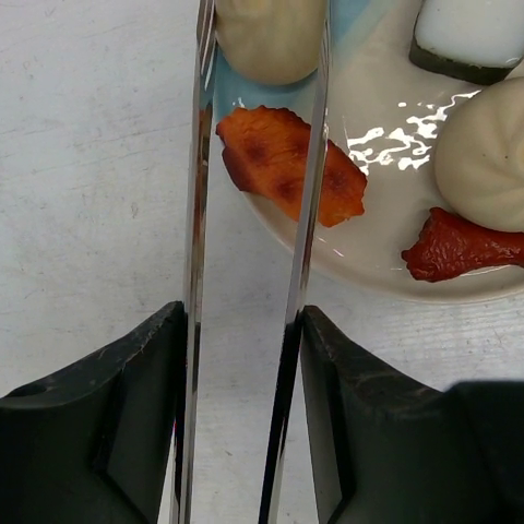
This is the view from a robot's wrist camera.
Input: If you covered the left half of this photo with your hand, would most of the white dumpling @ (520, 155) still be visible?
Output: Yes
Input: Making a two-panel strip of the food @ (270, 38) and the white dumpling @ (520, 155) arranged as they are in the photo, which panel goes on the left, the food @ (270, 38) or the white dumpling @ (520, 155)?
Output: The food
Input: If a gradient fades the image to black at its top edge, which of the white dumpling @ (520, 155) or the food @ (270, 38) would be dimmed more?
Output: The food
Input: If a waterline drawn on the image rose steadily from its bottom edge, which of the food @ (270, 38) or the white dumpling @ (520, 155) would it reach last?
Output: The food
